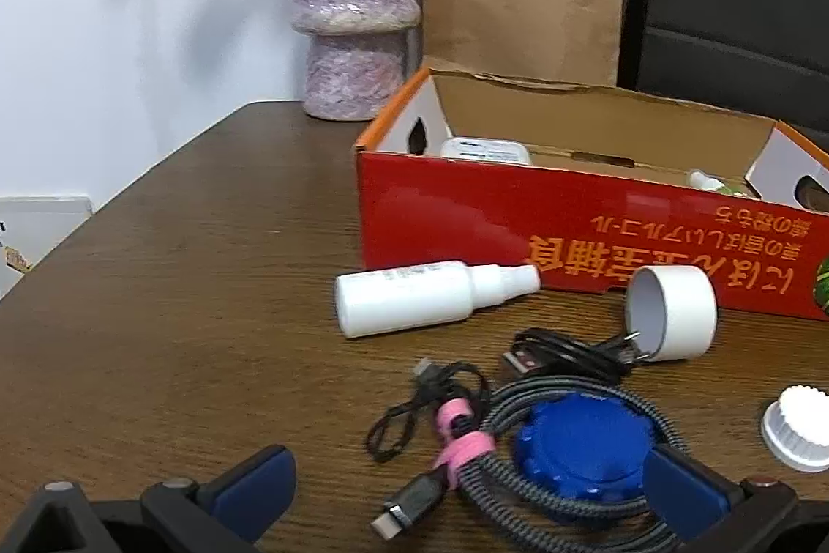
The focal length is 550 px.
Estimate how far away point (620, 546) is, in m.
0.156
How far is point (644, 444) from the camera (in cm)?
18.8
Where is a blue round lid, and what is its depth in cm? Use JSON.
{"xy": [576, 449], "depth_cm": 18.5}
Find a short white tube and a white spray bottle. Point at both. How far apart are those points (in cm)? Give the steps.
Short white tube: pixel (672, 313), depth ≈ 22.4 cm
White spray bottle: pixel (426, 297), depth ≈ 24.6 cm
Difference in the image plane ≈ 10.7 cm
Depth difference = 24.6 - 22.4 = 2.2 cm
Distance = √(difference in the image plane² + depth difference²) = √(10.7² + 2.2²) = 10.9 cm
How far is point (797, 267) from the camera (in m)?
0.269
